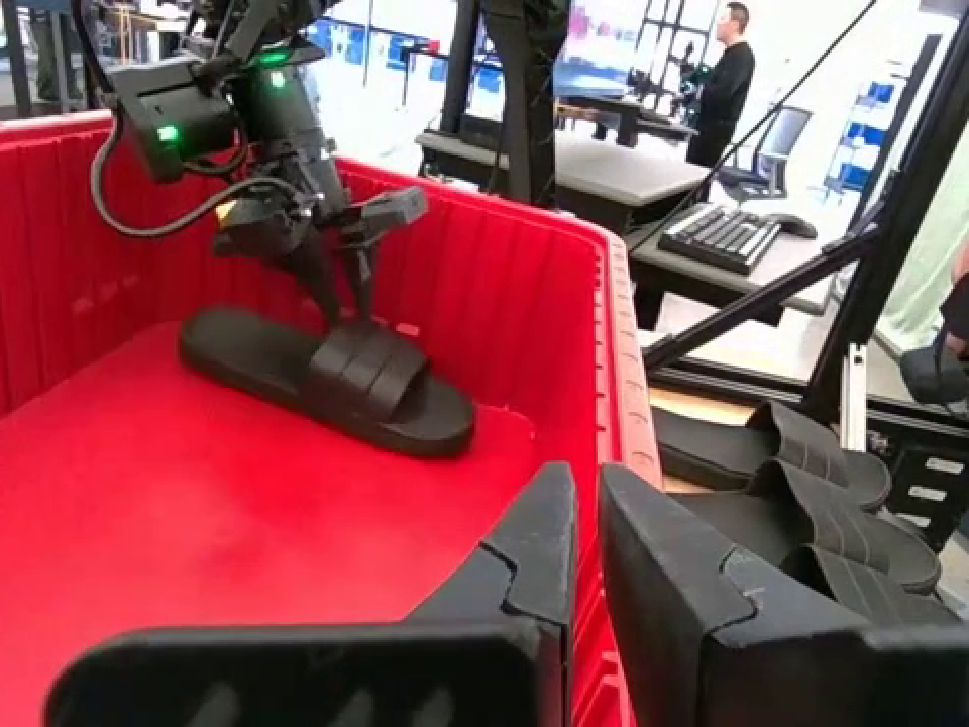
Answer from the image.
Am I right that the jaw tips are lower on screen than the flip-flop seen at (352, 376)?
Yep.
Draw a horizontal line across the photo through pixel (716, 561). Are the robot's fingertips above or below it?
The robot's fingertips appear above pixel (716, 561) in the photo.
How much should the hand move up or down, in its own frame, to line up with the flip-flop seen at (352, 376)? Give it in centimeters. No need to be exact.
Go 11 cm down.
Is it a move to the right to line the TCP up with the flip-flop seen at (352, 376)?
Nope.
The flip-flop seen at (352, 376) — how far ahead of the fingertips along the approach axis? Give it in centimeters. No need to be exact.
The flip-flop seen at (352, 376): 36 cm.
